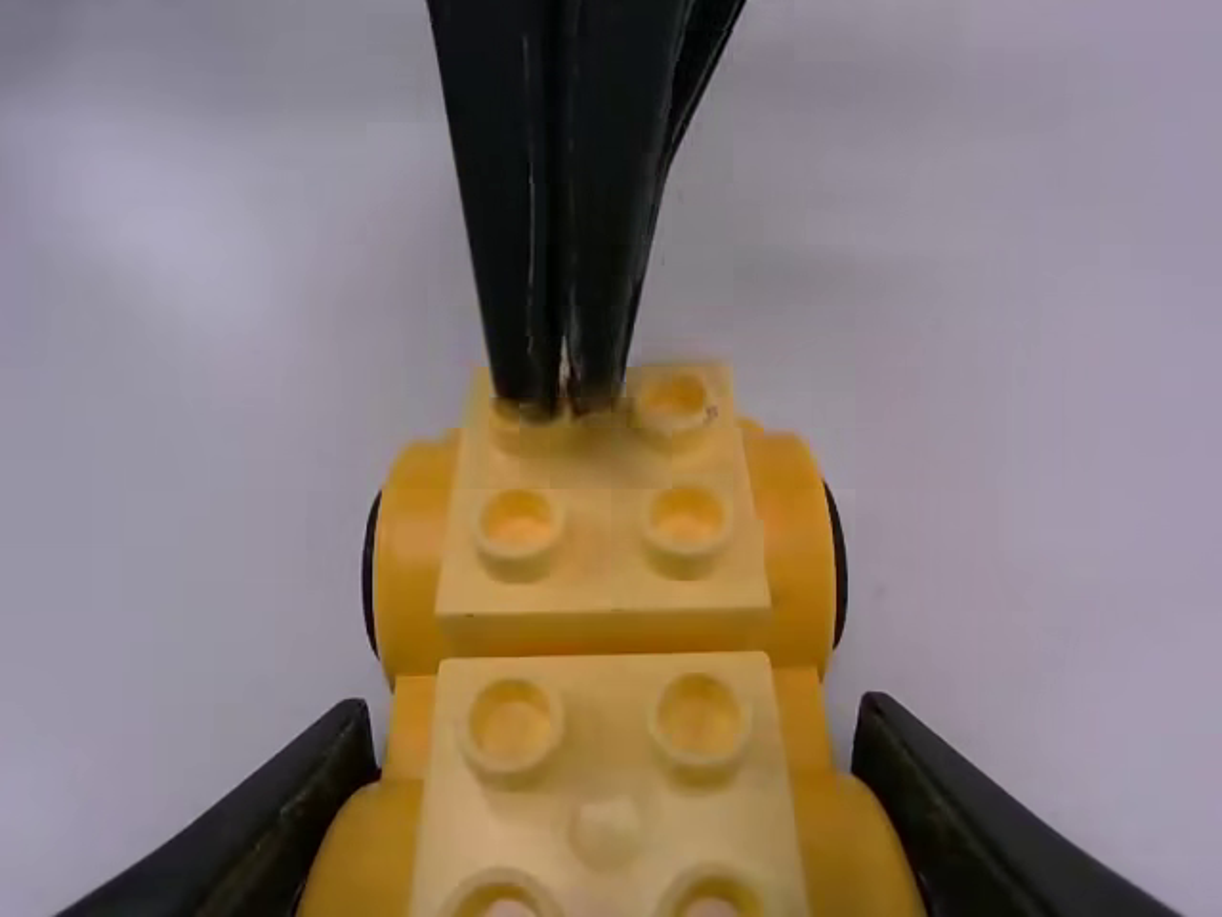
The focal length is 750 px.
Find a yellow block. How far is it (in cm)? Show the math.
Position in the image: (608, 784)
Opposite edges: (426, 785), (787, 785)
Apparent size = 787 - 426 = 361 px
Real size ≈ 3.2 cm
Depth = focal length × real size / apparent size = 750 × 3.2 / 361 = 6.6 cm
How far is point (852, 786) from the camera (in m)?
0.075
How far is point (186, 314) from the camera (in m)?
0.163
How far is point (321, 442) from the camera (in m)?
0.141
